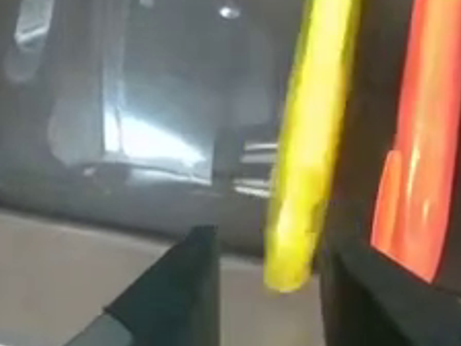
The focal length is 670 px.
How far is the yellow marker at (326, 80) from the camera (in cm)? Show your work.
True span ~ 1.2 cm
Endpoints: (293, 74), (348, 84)
Span in pixels = sqrt((348 - 293)**2 + (84 - 74)**2) = 56 px
Distance from the camera = focal length * true span / span in pixels = 670 * 1.2 / 56 = 14.4 cm
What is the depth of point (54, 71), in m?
0.17
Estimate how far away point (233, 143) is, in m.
0.16
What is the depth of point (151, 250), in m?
0.17
